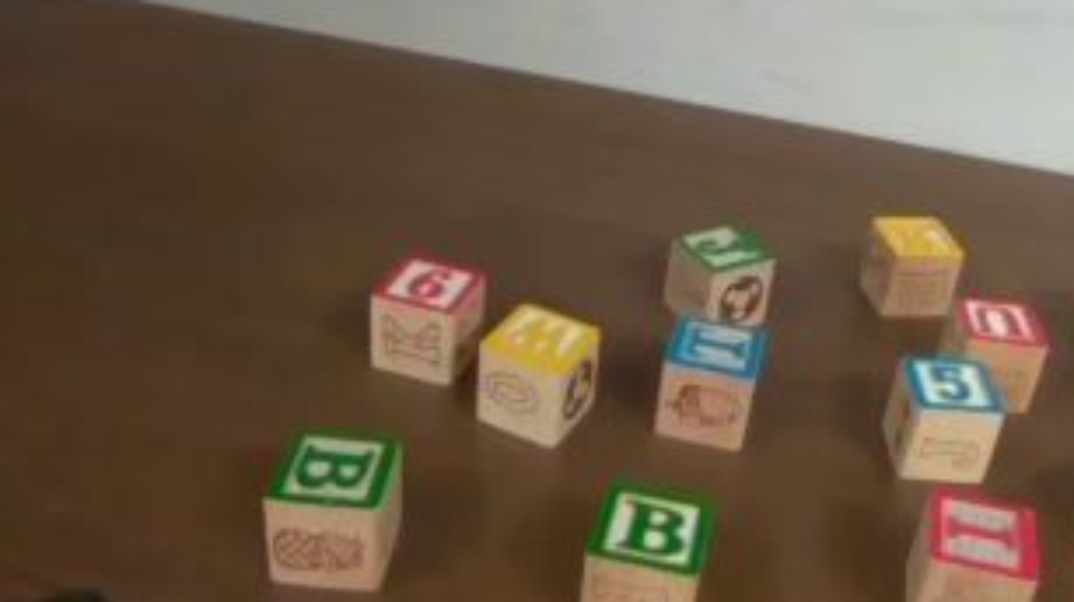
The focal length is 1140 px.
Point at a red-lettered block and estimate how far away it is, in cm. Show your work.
Pixel: (425, 334)
Endpoints: (413, 374), (437, 265)
Size in the image = √((437 − 413)² + (374 − 265)²) = 112 px
Real size ≈ 3.8 cm
Depth = focal length × real size ÷ size in the image = 1140 × 3.8 ÷ 112 = 38.7 cm
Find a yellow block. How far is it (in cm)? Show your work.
Pixel: (540, 337)
Endpoints: (500, 323), (586, 354)
Size in the image = √((586 − 500)² + (354 − 323)²) = 91 px
Real size ≈ 3.1 cm
Depth = focal length × real size ÷ size in the image = 1140 × 3.1 ÷ 91 = 38.8 cm
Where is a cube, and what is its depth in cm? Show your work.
Pixel: (337, 477)
Endpoints: (332, 432), (332, 586)
Size in the image = 586 − 432 = 154 px
Real size ≈ 4.1 cm
Depth = focal length × real size ÷ size in the image = 1140 × 4.1 ÷ 154 = 30.4 cm
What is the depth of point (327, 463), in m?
0.31
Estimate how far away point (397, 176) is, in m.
0.52
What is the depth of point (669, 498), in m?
0.32
